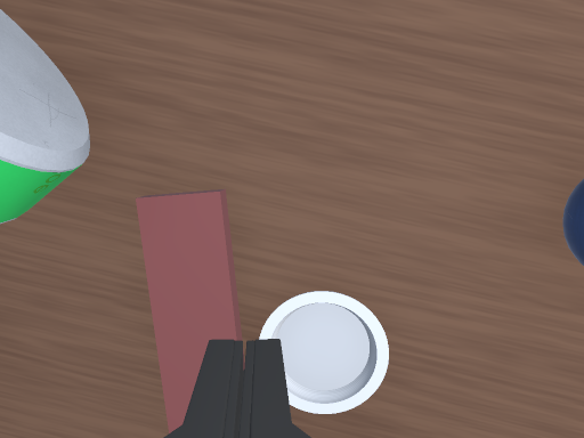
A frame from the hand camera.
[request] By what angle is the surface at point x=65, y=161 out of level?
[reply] Approximately 89 deg.
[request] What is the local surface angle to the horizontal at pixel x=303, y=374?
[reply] Approximately 0 deg.
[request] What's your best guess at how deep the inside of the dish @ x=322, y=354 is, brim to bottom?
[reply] Approximately 0.6 centimeters.
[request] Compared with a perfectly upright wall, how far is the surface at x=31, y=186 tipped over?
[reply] Approximately 8 deg.
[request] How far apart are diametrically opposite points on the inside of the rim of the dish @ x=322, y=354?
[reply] Approximately 4.2 centimeters.
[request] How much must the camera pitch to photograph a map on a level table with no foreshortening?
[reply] Approximately 10 deg.
